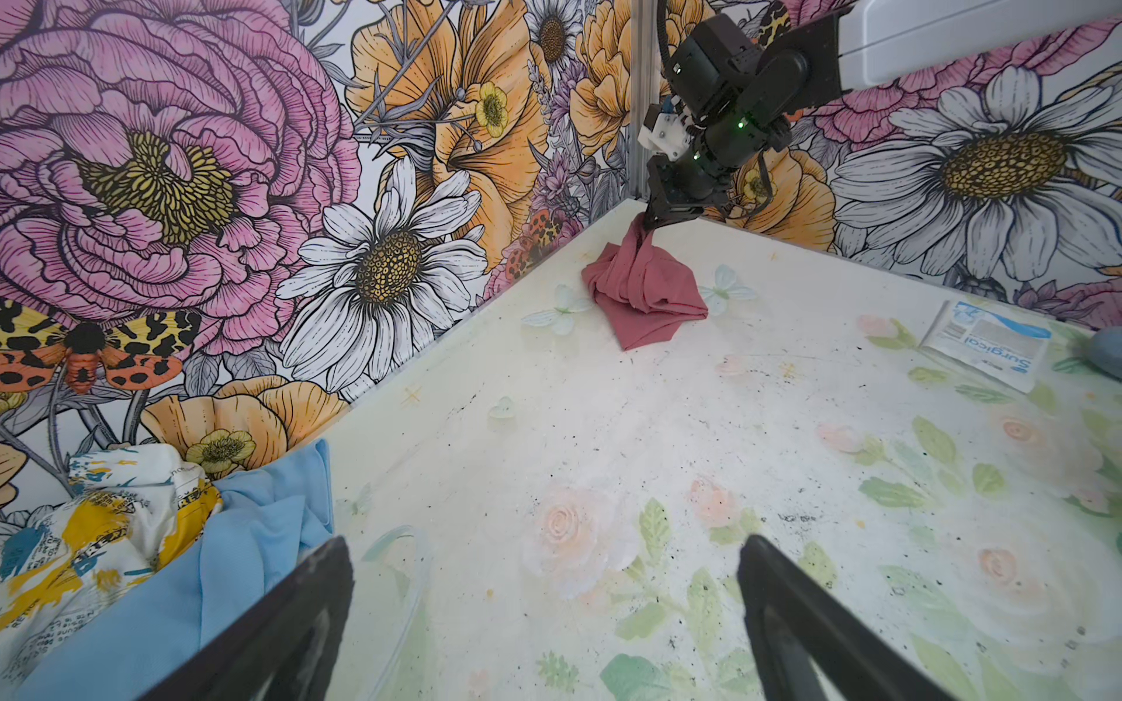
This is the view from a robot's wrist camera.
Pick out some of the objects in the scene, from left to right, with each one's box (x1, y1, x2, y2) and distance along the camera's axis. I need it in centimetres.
- light blue cloth: [16, 440, 334, 701], 40.4 cm
- white blue plastic packet: [921, 301, 1051, 393], 45.4 cm

